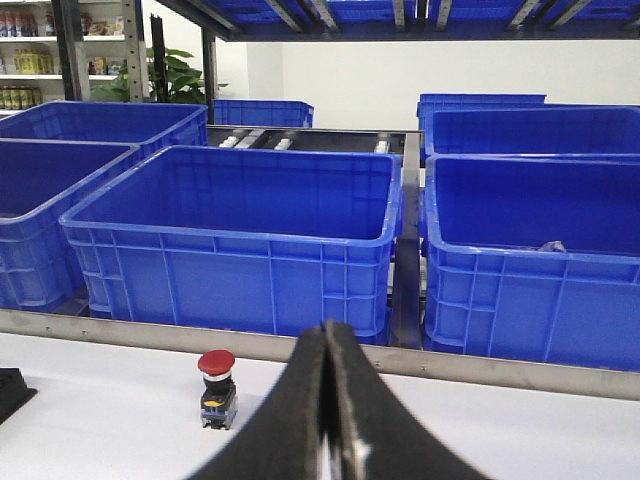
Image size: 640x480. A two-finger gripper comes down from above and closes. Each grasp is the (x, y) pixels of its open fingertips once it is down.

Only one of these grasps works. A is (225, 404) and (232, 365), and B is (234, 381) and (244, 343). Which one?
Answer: A

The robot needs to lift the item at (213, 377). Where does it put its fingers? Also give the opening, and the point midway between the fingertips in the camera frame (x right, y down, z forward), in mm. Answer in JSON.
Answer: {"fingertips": [[189, 390], [246, 381]], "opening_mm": 59, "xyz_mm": [-104, 165, 521]}

